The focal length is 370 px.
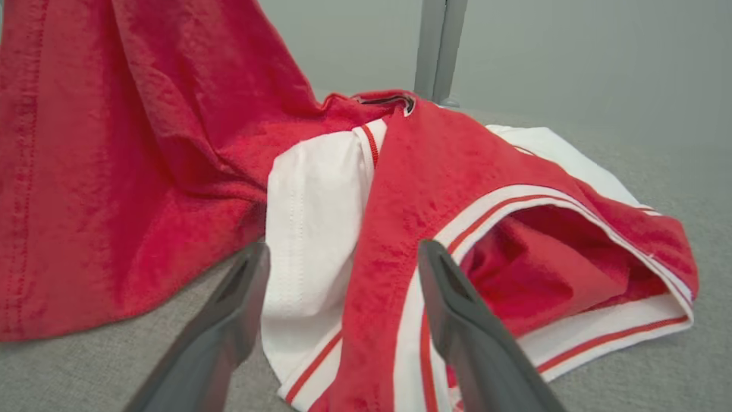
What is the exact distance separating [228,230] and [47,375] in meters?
0.108

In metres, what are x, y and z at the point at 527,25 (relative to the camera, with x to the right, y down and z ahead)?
(0.255, -0.286, 0.625)

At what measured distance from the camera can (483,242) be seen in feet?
0.560

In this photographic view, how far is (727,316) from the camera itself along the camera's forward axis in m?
0.196

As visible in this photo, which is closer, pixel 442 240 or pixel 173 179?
pixel 442 240

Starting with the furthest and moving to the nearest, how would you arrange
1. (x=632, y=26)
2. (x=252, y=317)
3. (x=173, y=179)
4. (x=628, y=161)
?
(x=632, y=26) > (x=628, y=161) > (x=173, y=179) > (x=252, y=317)

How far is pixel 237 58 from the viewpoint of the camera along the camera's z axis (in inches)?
7.87

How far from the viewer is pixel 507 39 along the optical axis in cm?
64.4

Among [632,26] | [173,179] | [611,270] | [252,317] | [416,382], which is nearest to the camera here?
[252,317]

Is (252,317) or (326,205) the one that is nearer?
(252,317)

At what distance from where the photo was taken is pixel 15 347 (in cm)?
16.3

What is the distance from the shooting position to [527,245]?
16.5 cm

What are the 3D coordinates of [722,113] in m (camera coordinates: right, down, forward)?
(0.561, -0.145, 0.625)

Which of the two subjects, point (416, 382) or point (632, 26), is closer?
point (416, 382)

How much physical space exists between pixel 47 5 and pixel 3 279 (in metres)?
0.125

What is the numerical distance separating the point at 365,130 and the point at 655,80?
2.102ft

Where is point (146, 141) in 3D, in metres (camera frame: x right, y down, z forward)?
(-0.116, -0.034, 0.189)

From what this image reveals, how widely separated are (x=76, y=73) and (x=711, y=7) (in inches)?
30.06

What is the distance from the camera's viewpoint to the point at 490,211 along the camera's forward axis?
0.168m

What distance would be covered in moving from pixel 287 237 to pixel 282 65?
10.5 cm

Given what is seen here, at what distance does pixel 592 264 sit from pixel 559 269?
2.0 cm

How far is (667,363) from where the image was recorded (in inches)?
6.80

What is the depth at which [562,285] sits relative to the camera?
0.523ft
